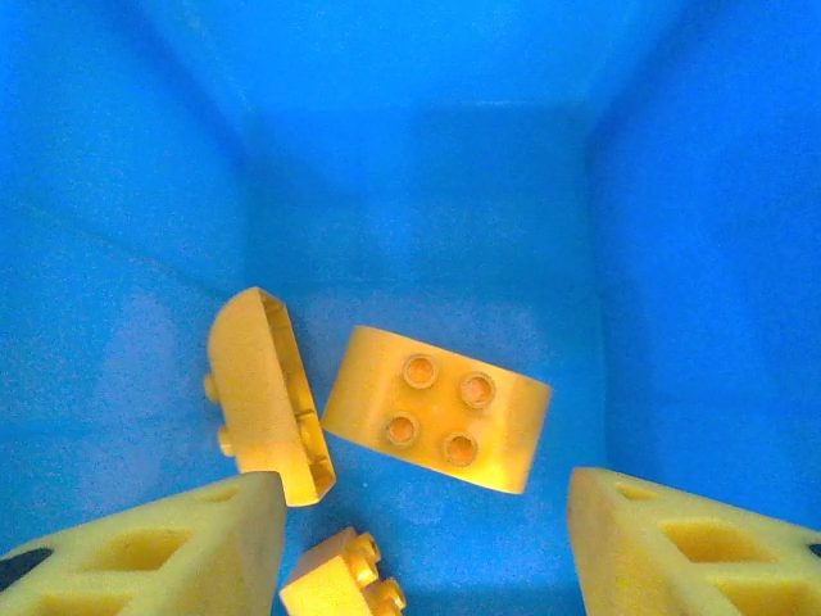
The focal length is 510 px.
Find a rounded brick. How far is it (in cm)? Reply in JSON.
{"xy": [436, 425], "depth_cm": 13.5}
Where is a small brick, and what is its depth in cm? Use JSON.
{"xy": [336, 584], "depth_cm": 13.4}
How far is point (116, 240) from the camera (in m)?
0.110
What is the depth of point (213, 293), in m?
0.156
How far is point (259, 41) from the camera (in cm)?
15.3
